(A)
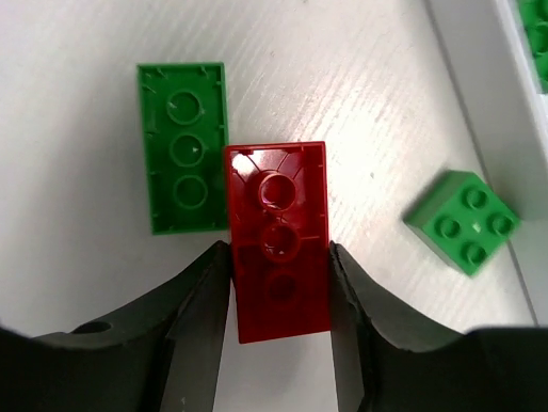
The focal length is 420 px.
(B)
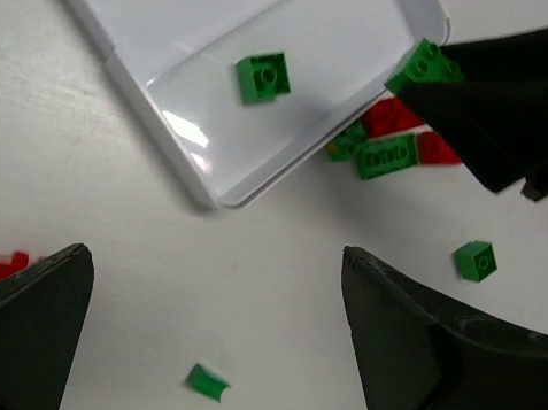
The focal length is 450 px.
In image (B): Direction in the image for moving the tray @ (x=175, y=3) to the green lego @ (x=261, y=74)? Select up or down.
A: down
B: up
A: down
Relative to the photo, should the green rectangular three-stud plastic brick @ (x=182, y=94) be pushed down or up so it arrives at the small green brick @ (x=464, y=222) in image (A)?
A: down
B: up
A: down
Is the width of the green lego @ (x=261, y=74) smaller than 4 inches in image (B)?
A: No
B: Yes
B: Yes
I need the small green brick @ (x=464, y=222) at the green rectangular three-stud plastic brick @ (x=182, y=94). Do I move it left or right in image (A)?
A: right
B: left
B: left
